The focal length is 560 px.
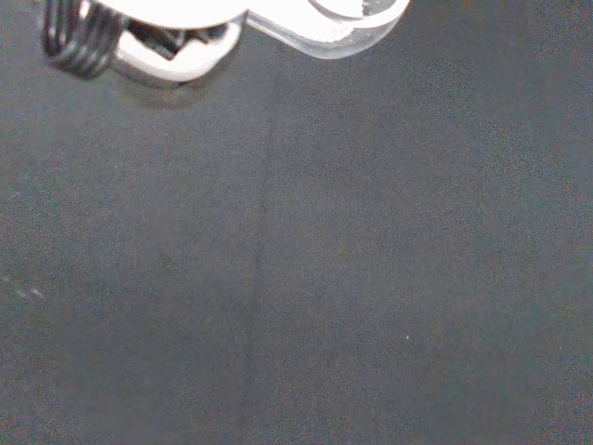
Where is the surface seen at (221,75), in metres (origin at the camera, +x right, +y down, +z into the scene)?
(-0.046, -0.088, 0.337)

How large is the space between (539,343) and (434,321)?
0.070 metres

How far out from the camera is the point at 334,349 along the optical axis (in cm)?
28.8

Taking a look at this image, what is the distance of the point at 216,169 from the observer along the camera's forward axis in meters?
0.308

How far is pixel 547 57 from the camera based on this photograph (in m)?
0.458

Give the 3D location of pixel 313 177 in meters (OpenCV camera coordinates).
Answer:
(0.008, -0.027, 0.328)

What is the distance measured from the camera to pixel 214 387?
260 millimetres

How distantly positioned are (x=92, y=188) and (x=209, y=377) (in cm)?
10.8

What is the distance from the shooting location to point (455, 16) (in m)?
0.439

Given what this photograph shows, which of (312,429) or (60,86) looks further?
(60,86)

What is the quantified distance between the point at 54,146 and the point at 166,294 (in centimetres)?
9.3

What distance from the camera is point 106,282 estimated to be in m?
0.263

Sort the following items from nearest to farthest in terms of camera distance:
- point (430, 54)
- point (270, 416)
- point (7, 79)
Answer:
point (270, 416), point (7, 79), point (430, 54)

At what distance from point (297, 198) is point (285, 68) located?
92 millimetres

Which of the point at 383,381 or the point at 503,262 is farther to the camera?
the point at 503,262

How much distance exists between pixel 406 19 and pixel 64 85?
0.246 metres

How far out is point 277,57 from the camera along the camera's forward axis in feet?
1.174

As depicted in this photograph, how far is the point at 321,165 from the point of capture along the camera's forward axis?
0.334 meters

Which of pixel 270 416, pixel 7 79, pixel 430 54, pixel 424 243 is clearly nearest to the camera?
pixel 270 416

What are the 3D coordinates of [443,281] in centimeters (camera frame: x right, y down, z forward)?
(8.4, 3.4, 32.9)

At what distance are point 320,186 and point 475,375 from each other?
0.441 feet

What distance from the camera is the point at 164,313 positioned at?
0.266m

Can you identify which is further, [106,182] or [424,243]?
[424,243]
